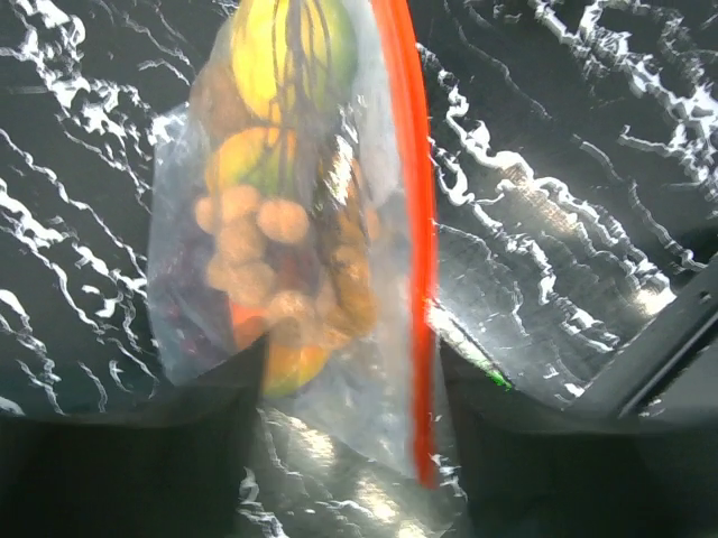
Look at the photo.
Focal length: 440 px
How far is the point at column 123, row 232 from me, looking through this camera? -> Looks like 13.6 inches.
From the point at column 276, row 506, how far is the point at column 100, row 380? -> Somewhere around 6.6 inches.
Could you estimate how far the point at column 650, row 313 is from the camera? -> Roughly 13.5 inches.
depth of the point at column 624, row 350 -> It's roughly 13.4 inches from the lens.
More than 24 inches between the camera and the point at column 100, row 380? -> No.
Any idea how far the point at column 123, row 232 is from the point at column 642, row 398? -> Roughly 16.9 inches in a straight line.
